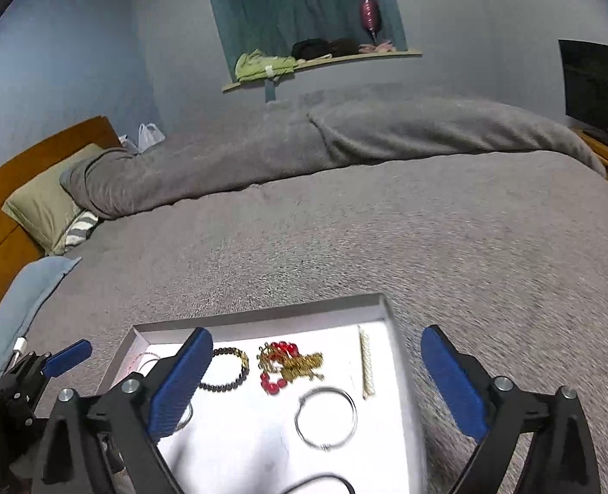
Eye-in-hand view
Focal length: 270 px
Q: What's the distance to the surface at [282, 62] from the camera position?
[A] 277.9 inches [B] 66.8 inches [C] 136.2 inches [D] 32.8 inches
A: B
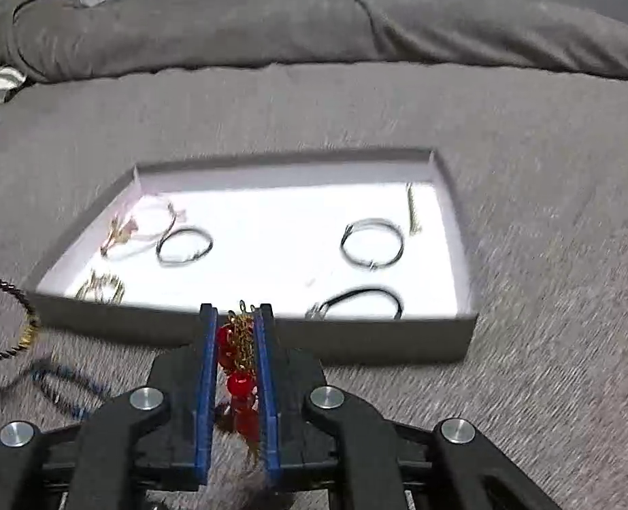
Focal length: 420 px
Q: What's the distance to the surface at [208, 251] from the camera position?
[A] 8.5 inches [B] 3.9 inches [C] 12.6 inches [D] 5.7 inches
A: C
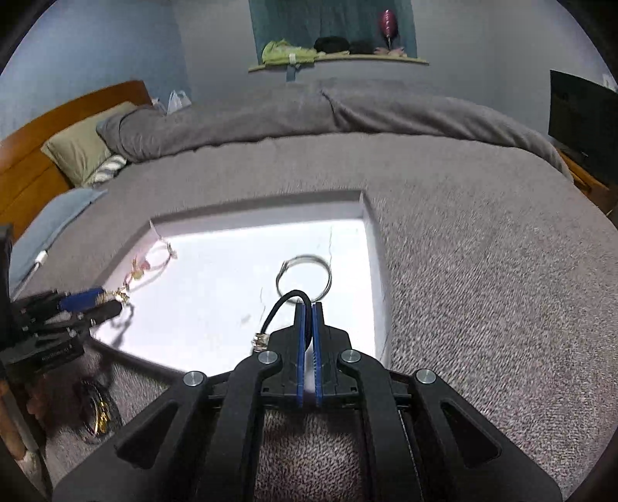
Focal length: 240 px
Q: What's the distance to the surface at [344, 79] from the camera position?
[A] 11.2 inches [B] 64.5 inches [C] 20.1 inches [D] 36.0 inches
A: D
